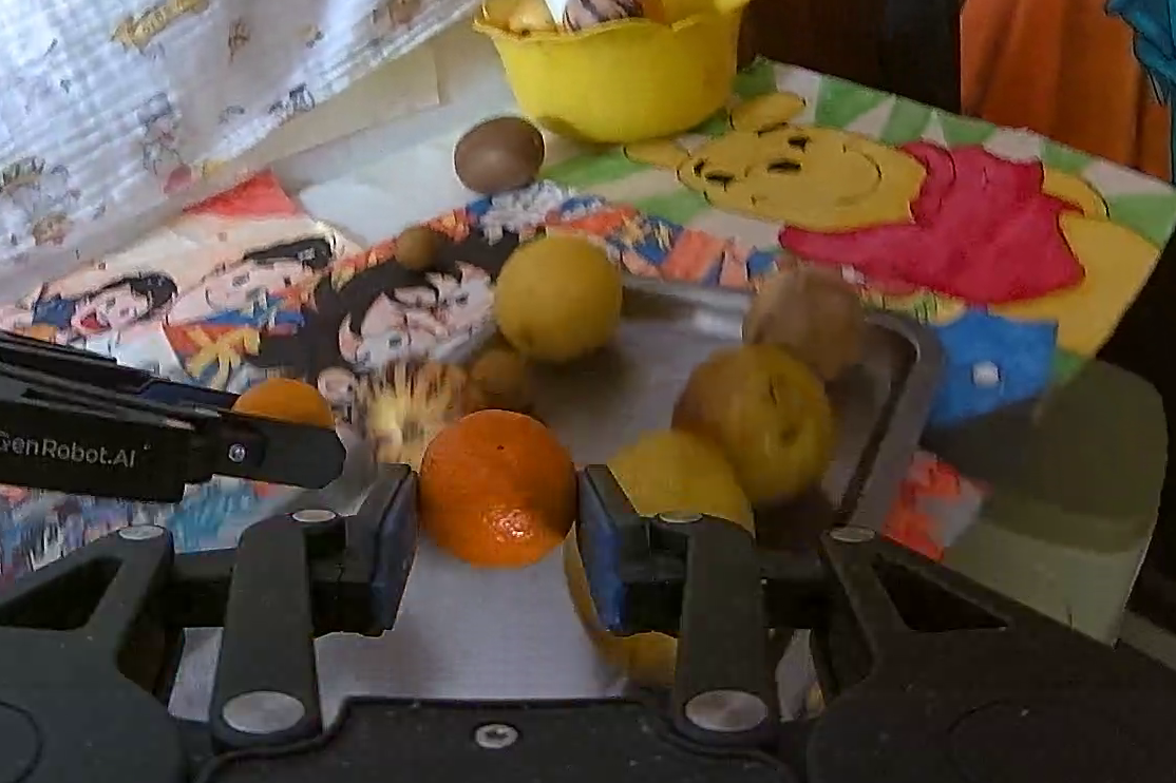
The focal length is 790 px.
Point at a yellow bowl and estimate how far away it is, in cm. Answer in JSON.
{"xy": [625, 79], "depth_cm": 50.2}
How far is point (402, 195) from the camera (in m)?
0.561
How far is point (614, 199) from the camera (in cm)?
48.0
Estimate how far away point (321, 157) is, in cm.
60.6
